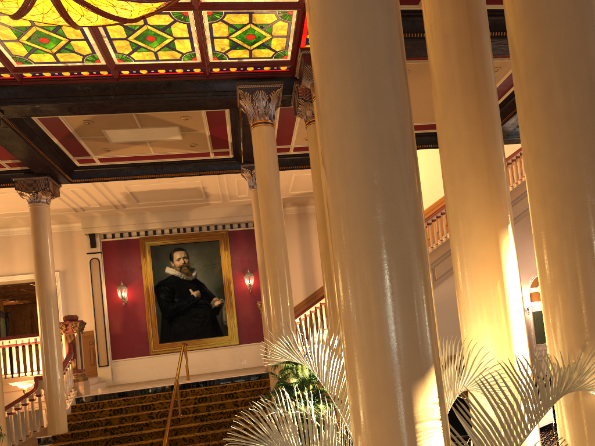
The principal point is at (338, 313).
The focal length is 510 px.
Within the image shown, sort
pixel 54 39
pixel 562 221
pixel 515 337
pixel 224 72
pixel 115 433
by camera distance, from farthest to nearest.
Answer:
pixel 115 433, pixel 224 72, pixel 54 39, pixel 515 337, pixel 562 221

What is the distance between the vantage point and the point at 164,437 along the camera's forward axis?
326 inches

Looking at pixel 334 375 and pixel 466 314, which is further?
pixel 466 314

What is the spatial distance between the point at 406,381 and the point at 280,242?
231 inches

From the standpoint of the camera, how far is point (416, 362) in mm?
1688

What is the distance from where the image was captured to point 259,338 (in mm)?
15163

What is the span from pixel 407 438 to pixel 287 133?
918 centimetres

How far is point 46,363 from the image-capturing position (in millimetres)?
9595

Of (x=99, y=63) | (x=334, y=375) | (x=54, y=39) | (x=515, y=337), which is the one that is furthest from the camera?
(x=99, y=63)

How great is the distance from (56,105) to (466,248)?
7.04 meters

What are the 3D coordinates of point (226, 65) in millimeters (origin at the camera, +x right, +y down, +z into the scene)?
(-1621, -3509, 7156)

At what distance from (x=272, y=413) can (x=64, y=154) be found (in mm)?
9574

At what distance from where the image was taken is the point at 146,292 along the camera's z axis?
48.1ft

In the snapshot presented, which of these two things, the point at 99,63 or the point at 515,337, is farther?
the point at 99,63

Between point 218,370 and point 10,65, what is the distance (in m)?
9.68

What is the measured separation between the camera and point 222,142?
993 centimetres

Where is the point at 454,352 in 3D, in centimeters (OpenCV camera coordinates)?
(291, 97, 1246)

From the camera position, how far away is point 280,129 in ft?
31.6

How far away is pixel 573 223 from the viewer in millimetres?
1867

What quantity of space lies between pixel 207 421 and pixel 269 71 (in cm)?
637

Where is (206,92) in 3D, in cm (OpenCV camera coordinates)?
(-198, -327, 749)

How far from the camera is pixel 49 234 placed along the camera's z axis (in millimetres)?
9855

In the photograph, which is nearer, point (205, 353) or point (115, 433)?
point (115, 433)
